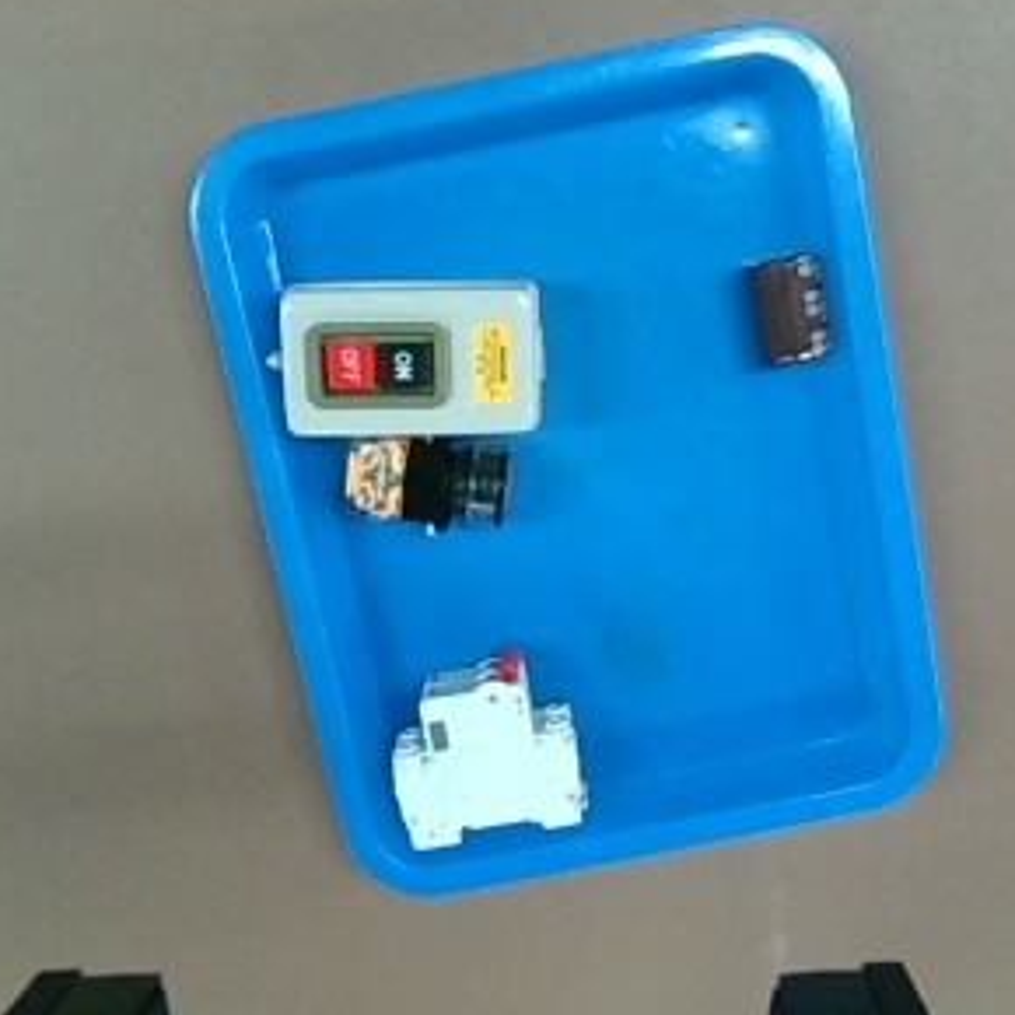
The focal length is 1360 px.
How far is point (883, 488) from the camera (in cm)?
56.6
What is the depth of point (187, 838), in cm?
62.4
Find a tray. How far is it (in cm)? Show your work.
Location: (698, 568)
Opposite edges: (501, 74), (660, 852)
Apparent size = √((660 - 501)² + (852 - 74)²) = 794 px
Real size ≈ 33.4 cm
Distance from the camera = focal length × real size / apparent size = 1360 × 33.4 / 794 = 57.2 cm
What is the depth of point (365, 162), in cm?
55.6
